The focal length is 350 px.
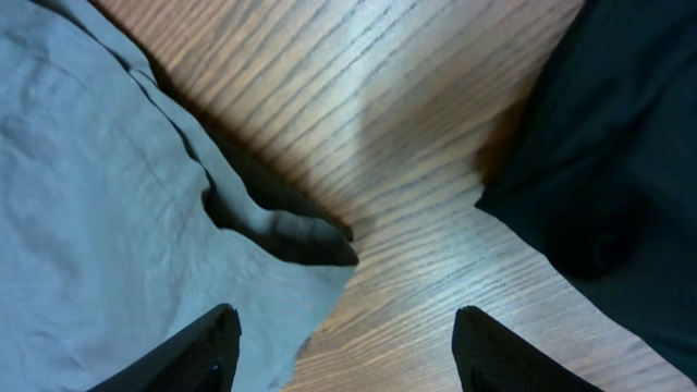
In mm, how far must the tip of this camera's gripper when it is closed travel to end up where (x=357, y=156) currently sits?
118

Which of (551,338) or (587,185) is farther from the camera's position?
(551,338)

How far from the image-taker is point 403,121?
186 millimetres

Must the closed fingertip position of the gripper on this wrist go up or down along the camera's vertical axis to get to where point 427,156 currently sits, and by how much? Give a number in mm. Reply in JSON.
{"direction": "up", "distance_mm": 55}

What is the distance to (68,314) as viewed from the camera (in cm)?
30.2

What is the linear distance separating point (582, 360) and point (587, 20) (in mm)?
197

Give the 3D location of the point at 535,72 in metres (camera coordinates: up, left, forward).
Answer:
(0.057, -0.089, 0.164)

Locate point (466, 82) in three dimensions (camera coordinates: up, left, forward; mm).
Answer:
(55, -59, 172)

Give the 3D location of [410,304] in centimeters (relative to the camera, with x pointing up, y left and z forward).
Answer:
(-7.1, -4.2, 22.9)

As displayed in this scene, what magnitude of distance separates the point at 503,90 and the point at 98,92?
23.2 cm

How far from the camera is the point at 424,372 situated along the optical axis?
250 mm

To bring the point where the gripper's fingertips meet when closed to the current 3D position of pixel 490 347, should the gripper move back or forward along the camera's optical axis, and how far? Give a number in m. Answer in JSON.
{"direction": "back", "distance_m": 0.023}

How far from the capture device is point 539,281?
20.4 centimetres

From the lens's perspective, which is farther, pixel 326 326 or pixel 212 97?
pixel 326 326

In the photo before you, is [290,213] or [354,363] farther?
[354,363]

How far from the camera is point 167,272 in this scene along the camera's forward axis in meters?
0.253

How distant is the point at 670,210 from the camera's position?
0.506 feet

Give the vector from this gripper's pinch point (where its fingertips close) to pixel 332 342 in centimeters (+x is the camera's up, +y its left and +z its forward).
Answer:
(-7.3, 0.9, 16.2)

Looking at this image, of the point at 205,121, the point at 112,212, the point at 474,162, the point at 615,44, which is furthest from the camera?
the point at 112,212

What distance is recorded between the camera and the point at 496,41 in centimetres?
16.3

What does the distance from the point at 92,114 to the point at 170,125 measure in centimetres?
5.7

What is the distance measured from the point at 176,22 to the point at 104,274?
0.203 m

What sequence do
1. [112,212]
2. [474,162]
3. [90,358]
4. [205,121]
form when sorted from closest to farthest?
[474,162]
[205,121]
[112,212]
[90,358]

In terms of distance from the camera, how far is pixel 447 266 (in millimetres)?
213

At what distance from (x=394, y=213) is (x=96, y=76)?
0.647ft

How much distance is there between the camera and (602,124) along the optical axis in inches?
5.94

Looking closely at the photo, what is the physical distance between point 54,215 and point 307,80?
225mm
